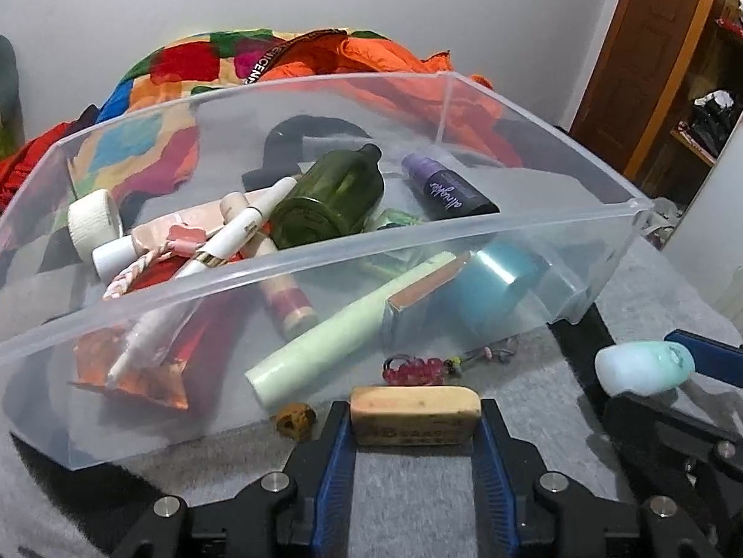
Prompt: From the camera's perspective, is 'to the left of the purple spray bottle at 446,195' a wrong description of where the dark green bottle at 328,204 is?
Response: no

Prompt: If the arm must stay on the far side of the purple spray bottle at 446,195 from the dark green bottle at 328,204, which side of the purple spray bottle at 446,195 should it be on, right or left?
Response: right

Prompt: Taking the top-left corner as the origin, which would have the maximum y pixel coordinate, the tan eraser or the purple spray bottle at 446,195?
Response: the tan eraser

